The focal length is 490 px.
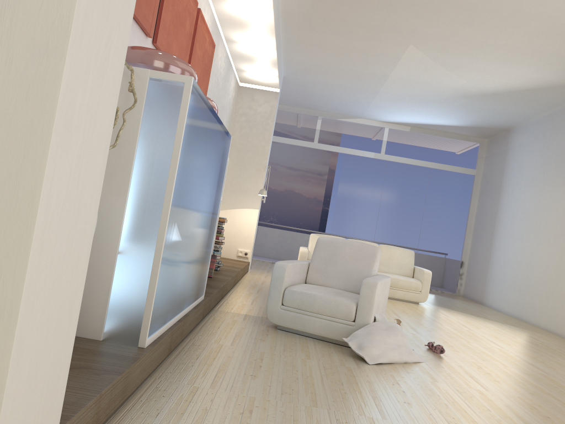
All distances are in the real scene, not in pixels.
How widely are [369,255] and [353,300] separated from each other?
667mm

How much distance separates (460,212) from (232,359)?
359 inches

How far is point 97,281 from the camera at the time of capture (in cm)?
247

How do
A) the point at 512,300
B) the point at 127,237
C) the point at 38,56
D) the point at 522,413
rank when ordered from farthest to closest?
1. the point at 512,300
2. the point at 522,413
3. the point at 127,237
4. the point at 38,56

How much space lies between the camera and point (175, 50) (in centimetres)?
431

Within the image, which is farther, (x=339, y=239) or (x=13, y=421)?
(x=339, y=239)

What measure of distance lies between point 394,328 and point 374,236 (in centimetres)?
724

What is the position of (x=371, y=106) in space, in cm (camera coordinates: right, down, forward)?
(181, -215, 996)

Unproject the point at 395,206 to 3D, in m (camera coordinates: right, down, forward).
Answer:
(2.57, -0.12, 11.10)

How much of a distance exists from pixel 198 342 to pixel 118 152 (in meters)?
1.51

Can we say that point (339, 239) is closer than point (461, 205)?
Yes

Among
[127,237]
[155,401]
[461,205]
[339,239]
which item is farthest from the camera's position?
[461,205]

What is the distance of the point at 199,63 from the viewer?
17.3 feet

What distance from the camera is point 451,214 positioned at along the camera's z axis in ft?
36.3

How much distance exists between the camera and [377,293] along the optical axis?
398 cm

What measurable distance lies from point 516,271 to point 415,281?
83.4 inches

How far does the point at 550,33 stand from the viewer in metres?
5.64

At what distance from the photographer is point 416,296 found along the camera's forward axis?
7.89 metres

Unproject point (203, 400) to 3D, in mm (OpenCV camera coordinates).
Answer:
(-376, 902, 2341)

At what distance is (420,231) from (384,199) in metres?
1.09

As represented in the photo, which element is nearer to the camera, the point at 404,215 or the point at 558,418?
the point at 558,418

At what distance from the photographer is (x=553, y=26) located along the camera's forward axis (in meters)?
5.45

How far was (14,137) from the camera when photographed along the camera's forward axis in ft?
3.78
